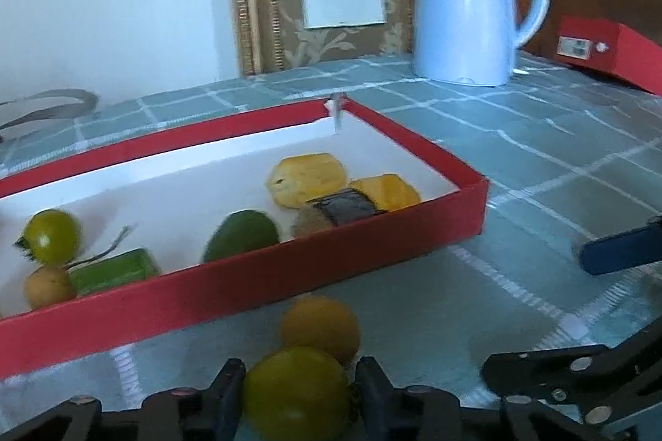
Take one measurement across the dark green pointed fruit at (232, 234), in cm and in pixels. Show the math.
Actual span ≈ 3.4 cm
Edges: (208, 241), (276, 223)
Span in the image = sqrt((276 - 208)^2 + (241 - 223)^2) = 70 px
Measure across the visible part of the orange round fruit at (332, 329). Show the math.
Actual span ≈ 3.2 cm
Edges: (283, 315), (360, 338)
Span in the image = sqrt((360 - 283)^2 + (338 - 315)^2) = 80 px
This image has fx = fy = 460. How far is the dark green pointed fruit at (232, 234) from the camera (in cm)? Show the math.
Depth = focal length * actual span / span in the image = 460 * 3.4 / 70 = 22.3 cm
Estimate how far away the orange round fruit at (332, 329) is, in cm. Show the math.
Depth = focal length * actual span / span in the image = 460 * 3.2 / 80 = 18.4 cm
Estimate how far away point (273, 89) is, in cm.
56.9
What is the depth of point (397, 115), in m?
0.455
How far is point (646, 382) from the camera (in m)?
0.090
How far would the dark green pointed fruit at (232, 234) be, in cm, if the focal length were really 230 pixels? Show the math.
Depth = focal length * actual span / span in the image = 230 * 3.4 / 70 = 11.2 cm
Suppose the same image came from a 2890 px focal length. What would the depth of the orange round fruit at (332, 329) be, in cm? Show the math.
Depth = focal length * actual span / span in the image = 2890 * 3.2 / 80 = 115.6 cm
